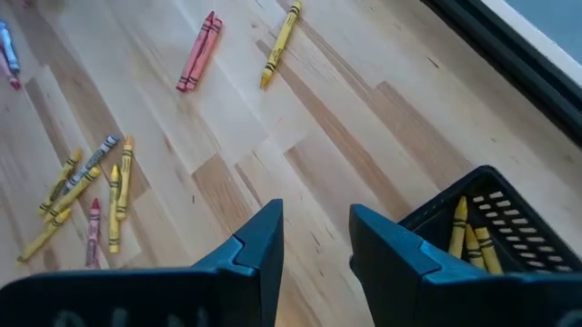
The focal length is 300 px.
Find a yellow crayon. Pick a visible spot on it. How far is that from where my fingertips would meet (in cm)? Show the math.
Where the fingertips would meet: pixel (325, 214), depth ≈ 10.9 cm
Yellow crayon: pixel (74, 158), depth ≈ 33.9 cm
Ahead = object depth − fingertip depth = 33.9 − 10.9 = 23.0 cm
Right of the fingertips ≈ -26.8 cm
Down from the fingertips ≈ -2.4 cm
Straight-line distance = √(ahead² + right² + down²) = √(23.0² + (-26.8)² + (-2.4)²) = 35.4 cm
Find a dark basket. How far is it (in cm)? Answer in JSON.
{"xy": [532, 250], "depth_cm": 19.8}
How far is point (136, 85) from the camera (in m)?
0.335
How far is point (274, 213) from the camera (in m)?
0.092
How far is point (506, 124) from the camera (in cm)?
23.5
